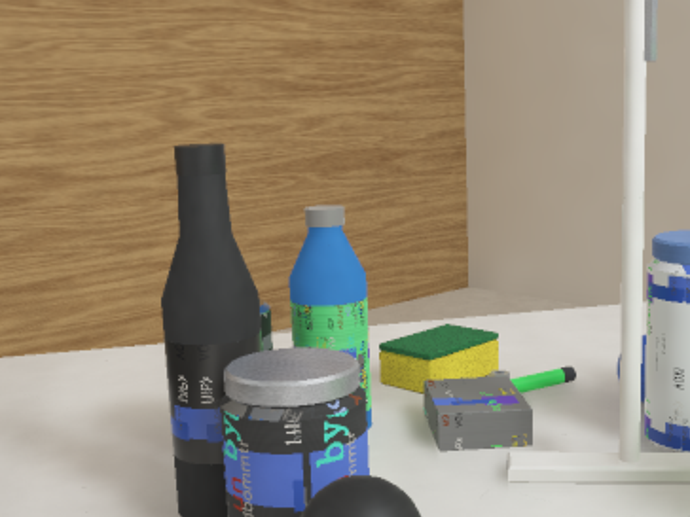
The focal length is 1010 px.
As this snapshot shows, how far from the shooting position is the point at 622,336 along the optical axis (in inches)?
25.50

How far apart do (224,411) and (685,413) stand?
32.6 cm

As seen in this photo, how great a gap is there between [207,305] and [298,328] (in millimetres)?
177

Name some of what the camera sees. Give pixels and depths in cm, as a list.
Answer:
- box (476, 413): 72.3 cm
- sponge (438, 356): 86.0 cm
- jar (287, 444): 53.5 cm

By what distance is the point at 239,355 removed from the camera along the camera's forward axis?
607mm

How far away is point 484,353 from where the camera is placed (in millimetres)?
904

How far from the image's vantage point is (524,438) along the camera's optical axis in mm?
728

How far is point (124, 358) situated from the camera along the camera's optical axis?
1.032 meters

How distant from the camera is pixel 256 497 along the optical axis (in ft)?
1.792

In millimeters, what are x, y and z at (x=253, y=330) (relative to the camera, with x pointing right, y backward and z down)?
(-56, -615, 44)

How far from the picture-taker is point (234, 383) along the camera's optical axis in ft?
1.800

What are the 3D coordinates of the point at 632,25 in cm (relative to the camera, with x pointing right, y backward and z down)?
(17.3, -61.3, -14.0)

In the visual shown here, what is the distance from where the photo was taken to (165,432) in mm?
797
